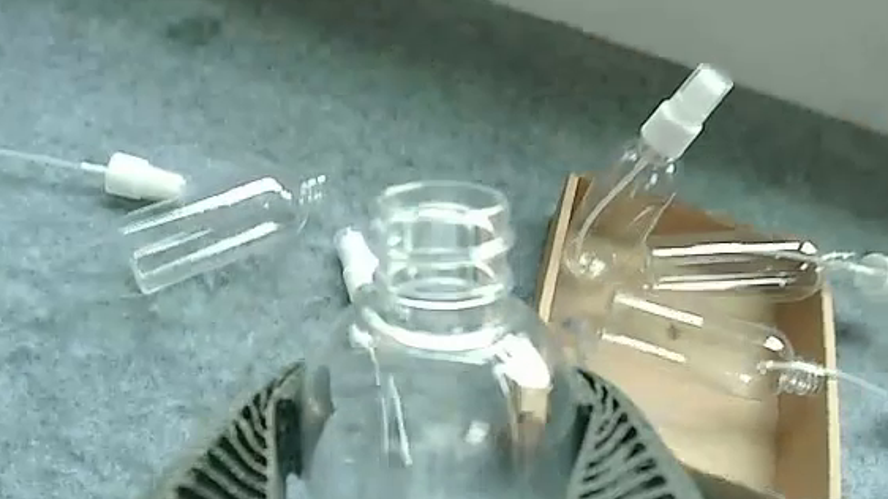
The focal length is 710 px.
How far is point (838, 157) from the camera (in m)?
0.477
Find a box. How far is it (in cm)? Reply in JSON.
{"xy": [763, 458], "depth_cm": 35.7}
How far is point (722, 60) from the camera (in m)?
0.544
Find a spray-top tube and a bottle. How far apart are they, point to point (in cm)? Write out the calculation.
Spray-top tube: at (672, 127), depth ≈ 32.4 cm
Bottle: at (440, 412), depth ≈ 10.9 cm
Difference in the image plane ≈ 13.0 cm
Depth difference = 32.4 − 10.9 = 21.5 cm
Total distance = √(difference in the image plane² + depth difference²) = √(13.0² + 21.5²) = 25.1 cm
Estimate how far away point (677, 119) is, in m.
0.321
